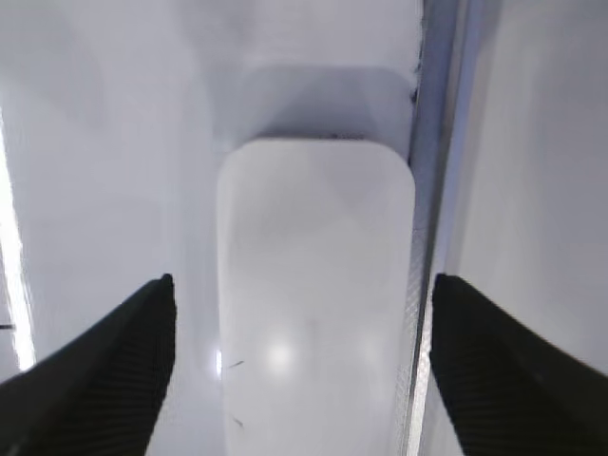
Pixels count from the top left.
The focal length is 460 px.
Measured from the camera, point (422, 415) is 22.4 centimetres away.
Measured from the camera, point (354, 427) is 17.3 centimetres away.
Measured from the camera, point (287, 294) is 15.0 centimetres away.
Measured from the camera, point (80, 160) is 16.8 centimetres away.
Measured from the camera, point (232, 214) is 14.3 centimetres away.
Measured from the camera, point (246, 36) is 15.3 centimetres away.
